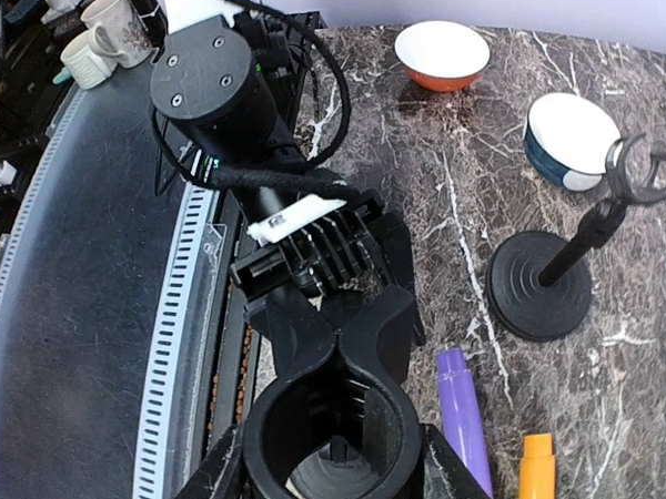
I'd like the distance from the camera to the surface at (145, 241).
A) 0.428 m
B) 0.274 m
C) 0.667 m
A)
Is the surface at (74, 130) more distant from the camera than 0.2 m?
A) No
B) Yes
B)
Say the depth of the surface at (344, 353).
A) 0.111 m
B) 0.197 m
A)
Has the surface at (496, 458) got more than 0.1 m of space between it and the camera?
A) Yes
B) No
A)
How far off is the surface at (53, 488) from whoever took this picture?
A) 0.146 m
B) 0.067 m
C) 0.318 m
D) 0.692 m
C)
In the actual world, the surface at (145, 241) is how far from the surface at (577, 126)?
A) 0.140 m
B) 0.073 m
C) 0.520 m
D) 0.270 m
C)
If I'm looking through this camera, how far away is the surface at (573, 334)?
A) 1.438 m
B) 0.312 m
C) 0.146 m
D) 0.670 m
B)
